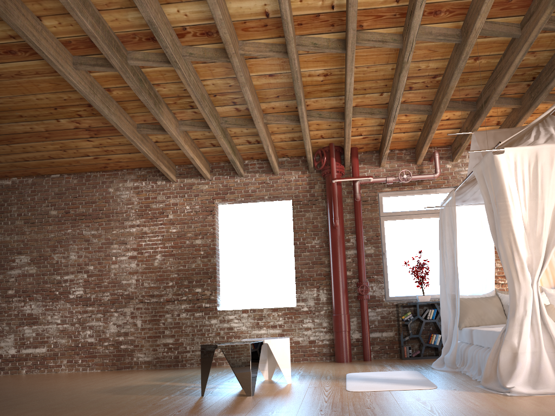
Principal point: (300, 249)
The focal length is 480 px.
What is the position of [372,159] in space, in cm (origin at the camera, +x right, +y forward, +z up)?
(117, 791, 149)

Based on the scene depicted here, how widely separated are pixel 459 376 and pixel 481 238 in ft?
6.82

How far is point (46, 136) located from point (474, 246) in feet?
20.2

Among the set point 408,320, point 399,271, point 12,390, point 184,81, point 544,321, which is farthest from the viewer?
point 399,271

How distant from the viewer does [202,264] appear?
7886mm

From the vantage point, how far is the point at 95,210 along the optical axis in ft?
26.8

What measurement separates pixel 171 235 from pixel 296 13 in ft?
14.8

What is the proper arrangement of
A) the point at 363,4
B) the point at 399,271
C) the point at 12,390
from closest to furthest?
the point at 363,4 < the point at 12,390 < the point at 399,271

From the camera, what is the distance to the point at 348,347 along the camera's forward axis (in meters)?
7.25

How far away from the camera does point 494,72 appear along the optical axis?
5.65 m

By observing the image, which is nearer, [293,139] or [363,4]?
[363,4]

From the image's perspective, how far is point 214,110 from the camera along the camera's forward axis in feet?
20.3

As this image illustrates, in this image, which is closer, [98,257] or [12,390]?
[12,390]

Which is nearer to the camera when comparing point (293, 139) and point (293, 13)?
point (293, 13)

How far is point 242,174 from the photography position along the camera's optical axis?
26.0ft

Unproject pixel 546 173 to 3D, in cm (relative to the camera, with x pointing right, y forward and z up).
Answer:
(211, 413, 66)

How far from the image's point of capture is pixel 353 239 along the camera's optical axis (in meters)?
7.75

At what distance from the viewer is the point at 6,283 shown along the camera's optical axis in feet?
26.6

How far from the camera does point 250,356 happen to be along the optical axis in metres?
4.49

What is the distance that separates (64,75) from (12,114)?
6.03 feet

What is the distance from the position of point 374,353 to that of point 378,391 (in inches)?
124

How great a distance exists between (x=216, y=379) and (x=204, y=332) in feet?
6.37

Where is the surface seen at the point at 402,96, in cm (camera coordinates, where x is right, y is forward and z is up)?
(130, 617, 197)
